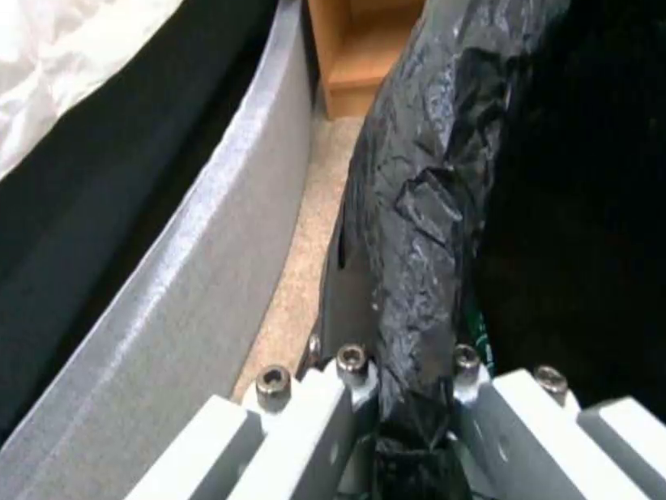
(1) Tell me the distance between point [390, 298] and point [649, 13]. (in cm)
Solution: 13.6 centimeters
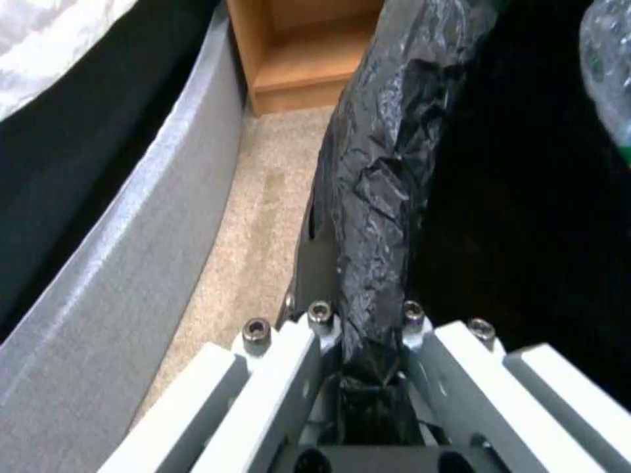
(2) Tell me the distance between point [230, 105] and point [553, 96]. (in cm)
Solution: 71.9 centimeters
